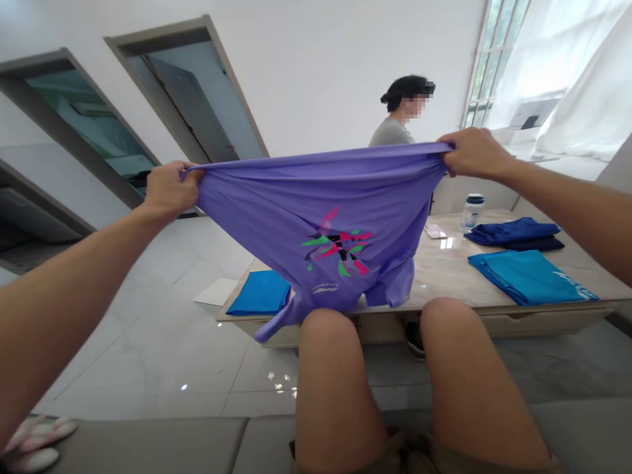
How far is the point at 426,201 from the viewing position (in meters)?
0.40

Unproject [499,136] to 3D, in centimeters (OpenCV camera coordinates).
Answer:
(157.6, -115.9, 160.2)

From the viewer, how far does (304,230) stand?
17.66 inches

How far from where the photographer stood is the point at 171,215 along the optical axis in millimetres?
328

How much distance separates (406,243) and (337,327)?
0.30 meters

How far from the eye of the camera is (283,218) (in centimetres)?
41.7

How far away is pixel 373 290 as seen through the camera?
615 mm

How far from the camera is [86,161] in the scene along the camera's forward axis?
2.79m

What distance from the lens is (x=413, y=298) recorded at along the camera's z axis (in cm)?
63.3

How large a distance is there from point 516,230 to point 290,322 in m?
0.93

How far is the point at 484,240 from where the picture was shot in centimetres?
77.6

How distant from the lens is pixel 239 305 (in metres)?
0.73

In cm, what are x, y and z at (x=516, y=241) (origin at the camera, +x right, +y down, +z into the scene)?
(76.6, 2.2, 70.1)

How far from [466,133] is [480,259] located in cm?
61.8

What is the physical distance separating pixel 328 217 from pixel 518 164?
0.31 meters

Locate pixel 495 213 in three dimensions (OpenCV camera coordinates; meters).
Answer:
(0.895, -0.158, 0.929)

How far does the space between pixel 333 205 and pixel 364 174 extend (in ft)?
0.31
